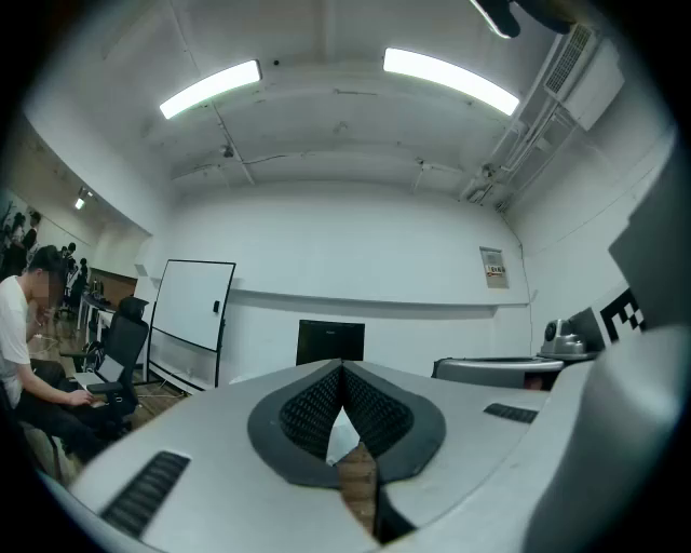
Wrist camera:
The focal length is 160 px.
Input: Can you estimate how far pixel column 491, row 257 is from pixel column 380, row 216 in m? Answer in JSON.
Output: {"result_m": 1.59}
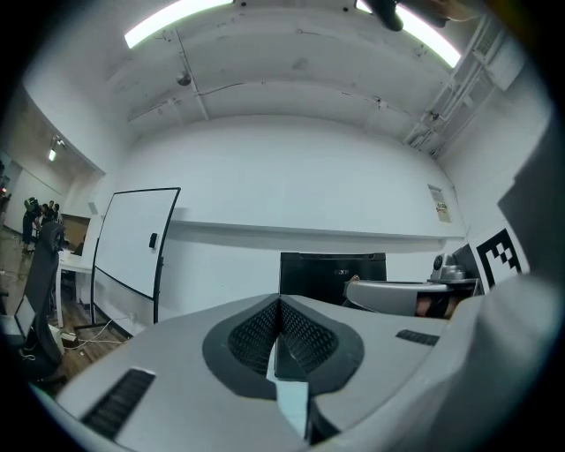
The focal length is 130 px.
Input: Can you estimate how far pixel column 204, row 168 is from pixel column 319, row 290 in m? Answer in JSON.
Output: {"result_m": 1.42}
